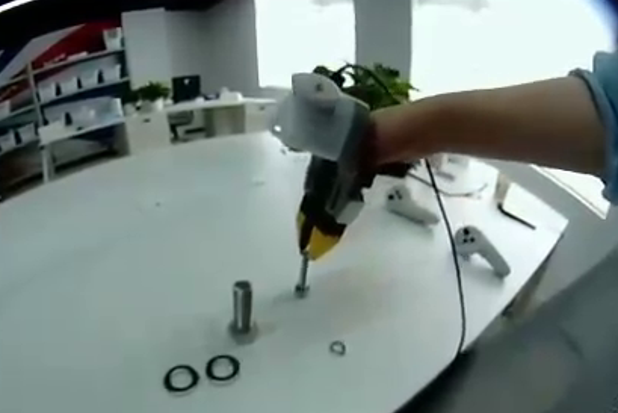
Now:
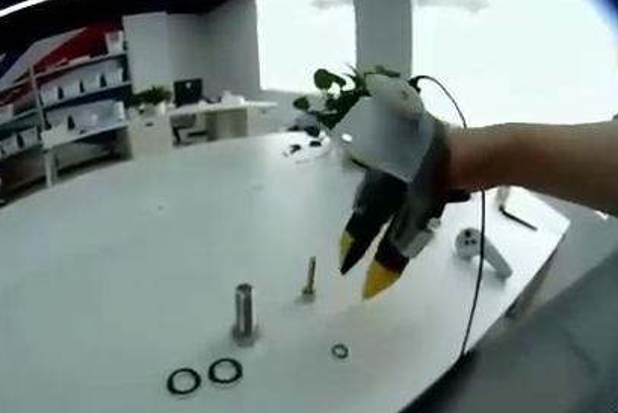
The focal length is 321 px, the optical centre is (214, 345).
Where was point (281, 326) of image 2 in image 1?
[278, 322]
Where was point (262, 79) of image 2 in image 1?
[260, 76]
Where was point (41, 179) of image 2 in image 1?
[38, 175]
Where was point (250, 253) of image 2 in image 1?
[247, 250]
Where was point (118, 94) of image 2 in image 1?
[116, 90]
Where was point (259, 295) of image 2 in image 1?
[257, 293]
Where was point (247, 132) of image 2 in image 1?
[244, 128]
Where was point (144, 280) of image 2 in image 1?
[141, 277]
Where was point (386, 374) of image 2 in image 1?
[383, 371]
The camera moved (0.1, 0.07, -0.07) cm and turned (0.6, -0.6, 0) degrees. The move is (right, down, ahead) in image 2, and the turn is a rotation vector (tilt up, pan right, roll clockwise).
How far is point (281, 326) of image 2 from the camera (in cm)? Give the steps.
In image 1: (278, 322)
Lens distortion: small
With the camera's turn undone = (278, 322) rotated by (-0.6, 0.6, 0) degrees = (281, 325)
Shift in y = 325 - 326 = -1 px, too small to triangulate
Estimated depth ≈ 36.7 cm
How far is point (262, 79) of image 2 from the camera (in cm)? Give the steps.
In image 1: (260, 76)
Lens distortion: too large to triangulate
Estimated depth ≈ 308.8 cm
